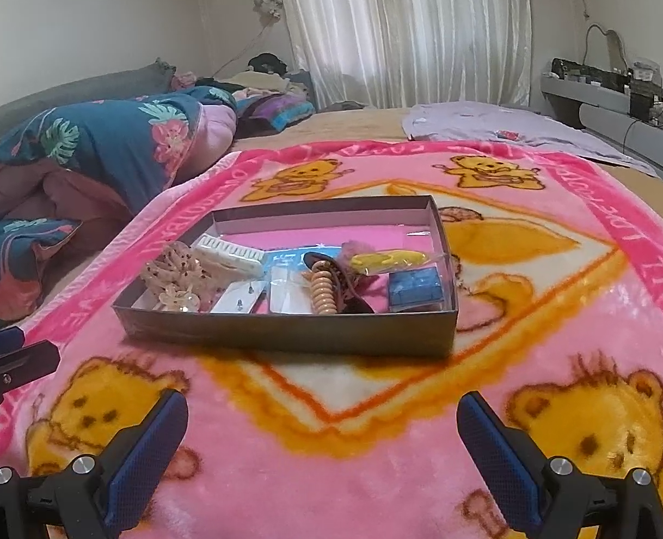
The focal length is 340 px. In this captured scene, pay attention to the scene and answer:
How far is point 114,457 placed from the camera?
61 millimetres

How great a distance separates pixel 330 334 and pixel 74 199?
0.667m

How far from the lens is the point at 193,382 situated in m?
0.230

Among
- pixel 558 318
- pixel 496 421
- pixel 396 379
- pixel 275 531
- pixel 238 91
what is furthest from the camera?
pixel 238 91

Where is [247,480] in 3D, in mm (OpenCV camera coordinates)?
(-47, 118, 156)

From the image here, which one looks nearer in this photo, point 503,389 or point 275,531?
point 275,531

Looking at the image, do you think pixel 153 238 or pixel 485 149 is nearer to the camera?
pixel 153 238

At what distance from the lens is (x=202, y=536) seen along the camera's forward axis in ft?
0.427

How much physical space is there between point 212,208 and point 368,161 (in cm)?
33.3

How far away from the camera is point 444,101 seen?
95.63 inches

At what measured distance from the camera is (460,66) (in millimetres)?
2238

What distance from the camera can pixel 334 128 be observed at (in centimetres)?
119.9

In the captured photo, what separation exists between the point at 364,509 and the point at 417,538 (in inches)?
1.29

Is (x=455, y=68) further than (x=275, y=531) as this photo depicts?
Yes

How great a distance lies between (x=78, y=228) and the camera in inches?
22.53

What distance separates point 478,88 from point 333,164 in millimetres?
2417

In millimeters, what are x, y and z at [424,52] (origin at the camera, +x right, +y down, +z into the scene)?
(755, -1777, 2226)

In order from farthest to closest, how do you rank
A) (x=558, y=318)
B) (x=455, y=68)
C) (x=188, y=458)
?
(x=455, y=68) > (x=558, y=318) > (x=188, y=458)

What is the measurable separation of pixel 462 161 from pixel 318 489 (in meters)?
0.656

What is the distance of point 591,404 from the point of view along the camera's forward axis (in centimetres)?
15.7

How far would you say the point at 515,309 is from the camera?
25.3 cm

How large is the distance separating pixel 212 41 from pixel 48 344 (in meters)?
3.190

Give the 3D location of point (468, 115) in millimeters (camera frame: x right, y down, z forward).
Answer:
(588, -673, 1244)
